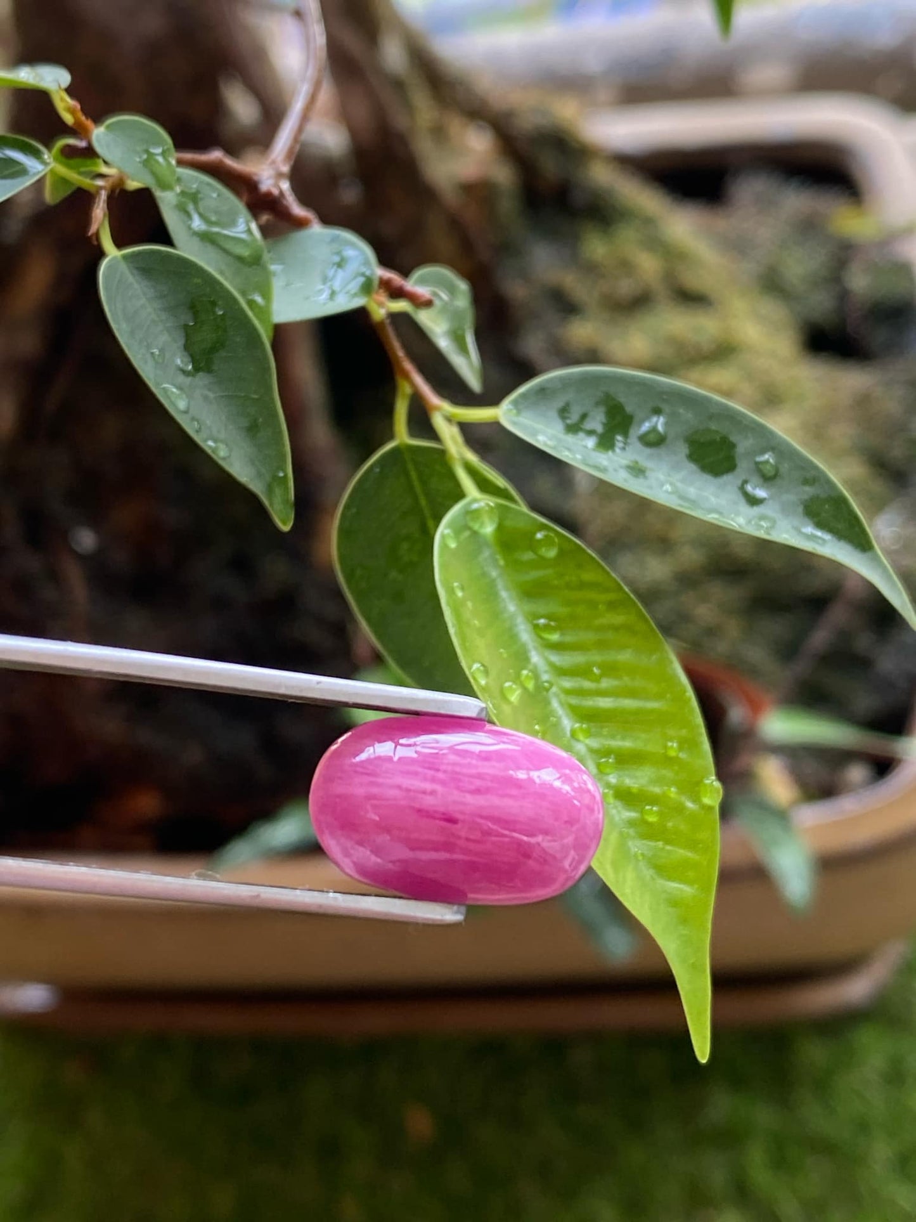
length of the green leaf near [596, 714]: 4.0 cm
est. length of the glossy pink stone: 1.7 cm
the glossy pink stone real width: 1.1 cm
